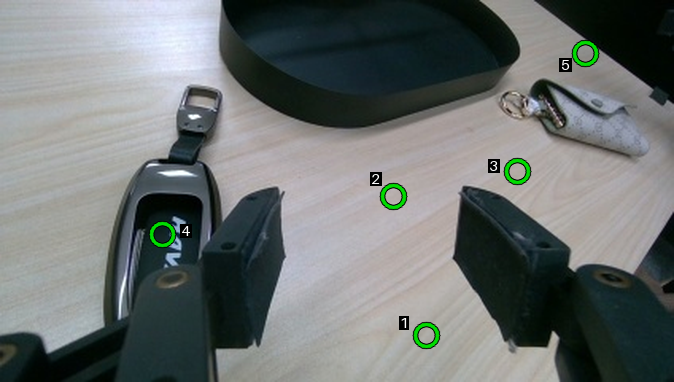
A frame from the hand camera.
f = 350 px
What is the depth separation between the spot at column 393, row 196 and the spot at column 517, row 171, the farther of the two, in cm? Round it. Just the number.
5

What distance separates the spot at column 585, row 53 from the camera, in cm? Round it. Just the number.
48

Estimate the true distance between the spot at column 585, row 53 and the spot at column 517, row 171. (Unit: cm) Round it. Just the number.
34

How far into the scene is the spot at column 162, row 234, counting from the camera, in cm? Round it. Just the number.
14

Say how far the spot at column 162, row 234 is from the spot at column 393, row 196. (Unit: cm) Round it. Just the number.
13

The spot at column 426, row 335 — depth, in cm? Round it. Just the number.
17

